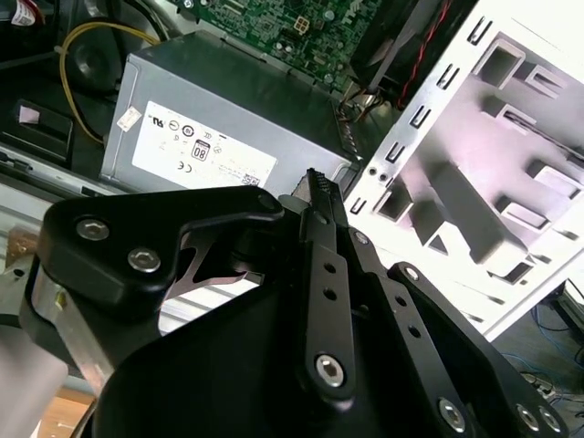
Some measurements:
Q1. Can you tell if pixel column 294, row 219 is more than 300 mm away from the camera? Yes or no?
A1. No.

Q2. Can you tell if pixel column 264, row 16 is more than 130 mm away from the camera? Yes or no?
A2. Yes.

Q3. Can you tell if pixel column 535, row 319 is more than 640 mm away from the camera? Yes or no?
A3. Yes.

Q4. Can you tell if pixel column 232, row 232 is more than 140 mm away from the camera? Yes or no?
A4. No.

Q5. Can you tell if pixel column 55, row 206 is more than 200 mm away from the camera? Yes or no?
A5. No.

